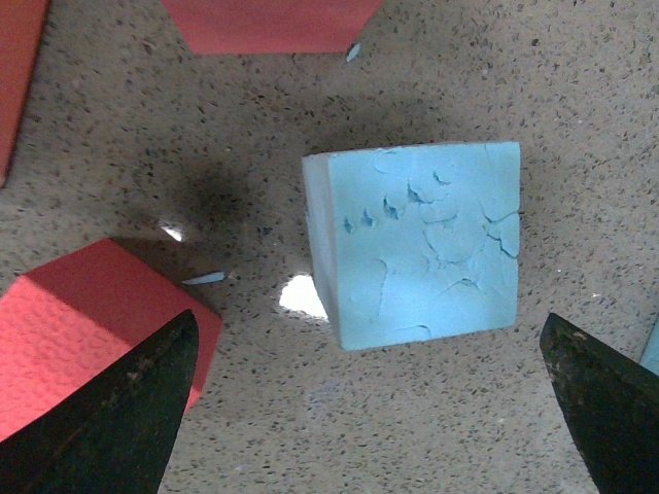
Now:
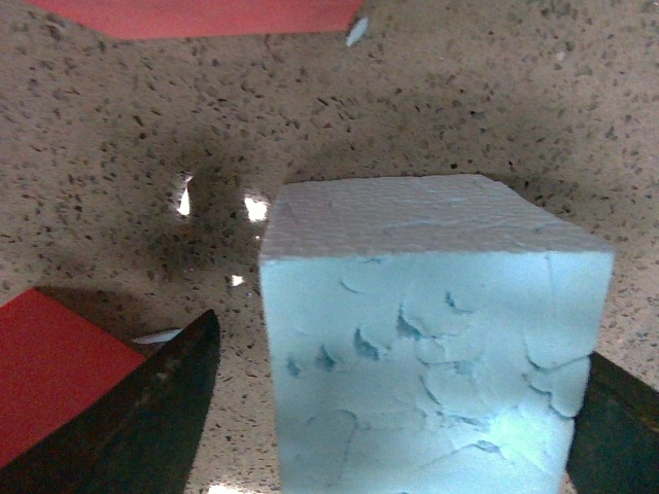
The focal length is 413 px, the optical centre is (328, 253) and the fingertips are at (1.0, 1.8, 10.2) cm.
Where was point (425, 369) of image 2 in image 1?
[426, 226]
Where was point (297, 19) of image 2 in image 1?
[317, 41]
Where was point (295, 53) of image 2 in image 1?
[312, 65]
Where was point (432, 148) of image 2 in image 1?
[405, 131]
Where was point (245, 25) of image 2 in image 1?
[283, 44]
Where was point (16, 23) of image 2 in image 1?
[123, 42]
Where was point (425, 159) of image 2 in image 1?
[401, 139]
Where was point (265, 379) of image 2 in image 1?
[285, 315]
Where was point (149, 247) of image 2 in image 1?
[201, 204]
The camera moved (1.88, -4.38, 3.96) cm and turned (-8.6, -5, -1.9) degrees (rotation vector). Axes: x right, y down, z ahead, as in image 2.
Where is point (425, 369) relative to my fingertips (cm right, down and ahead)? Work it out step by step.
Match in image 1: (426, 226)
Lens distortion: small
Corrected for the turn = (426, 226) rotated by (8.6, 5, 1.9) degrees = (470, 165)
Shift in y = 165 - 369 = -204 px
Pixels from centre = 165 - 253 = -88 px
Depth = (focal length * move down - pixels from centre * move ahead) / shift = (413 * (-4.38) - (-88) * 3.96) / (-204) = (-1808.94 - (-348.48)) / (-204) = -1460.46 / (-204) = 7.2 cm
Right of the camera = (x - centre x) * depth / focal length = (425 - 328) * 7.2 / 413 = 1.7 cm
Down from the camera = (y - centre y) * depth / focal length = (369 - 253) * 7.2 / 413 = 2.0 cm
Offset = (right, down, depth) - fingertips = (1.7, 2.0, 7.2) - (1.0, 1.8, 10.2) = (0.7, 0.2, -3.0) cm
Between the fingers? maybe
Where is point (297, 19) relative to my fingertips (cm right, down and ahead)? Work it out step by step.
Match in image 1: (317, 41)
Lens distortion: small
Corrected for the turn = (317, 41) rotated by (8.6, 5, 1.9) degrees = (363, -45)
Shift in x = 363 - 297 = 66 px
Pixels from centre = 363 - 328 = 35 px
Depth = (focal length * move right - pixels from centre * move ahead) / shift = (413 * 1.88 - 35 * 3.96) / 66 = (776.44 - 138.6) / 66 = 637.84 / 66 = 9.7 cm
Right of the camera = (x - centre x) * depth / focal length = (297 - 328) * 9.7 / 413 = -0.7 cm
Down from the camera = (y - centre y) * depth / focal length = (19 - 253) * 9.7 / 413 = -5.5 cm
Offset = (right, down, depth) - fingertips = (-0.7, -5.5, 9.7) - (1.0, 1.8, 10.2) = (-1.7, -7.3, -0.5) cm
Between the fingers? no
